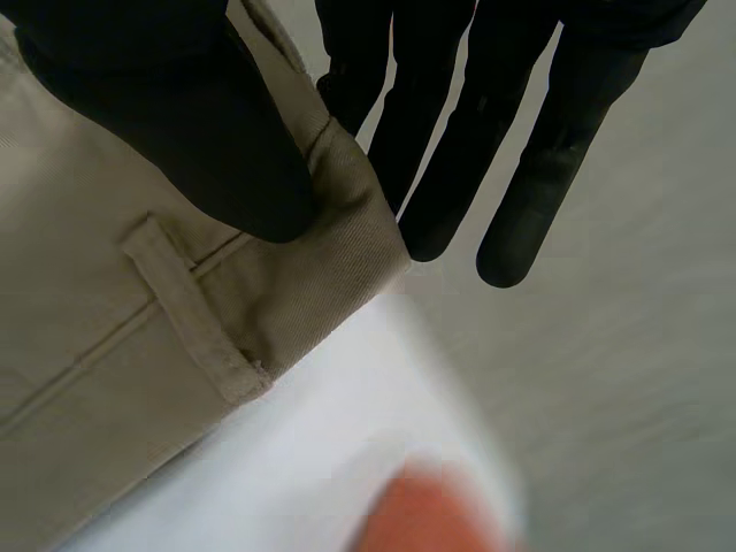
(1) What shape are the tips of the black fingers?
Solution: Smooth and rounded
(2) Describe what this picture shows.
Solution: A black robotic hand is at the waistband of a tan garment with a belt loop, with a white area and a blurry orange-red object below.
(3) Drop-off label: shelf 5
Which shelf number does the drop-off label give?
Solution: The label gives shelf 5.
(4) Measure the spot at (431, 511) to pixel (616, 123), straight line.
Solution: 0.467 metres
(5) nearer the camera? the spot at (431, 511) or pixel (516, 474)
Solution: The spot at (431, 511)
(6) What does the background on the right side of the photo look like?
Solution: It is a plain, blurry grey surface.
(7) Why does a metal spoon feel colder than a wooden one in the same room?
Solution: Metal conducts heat away from your hand faster than wood does.
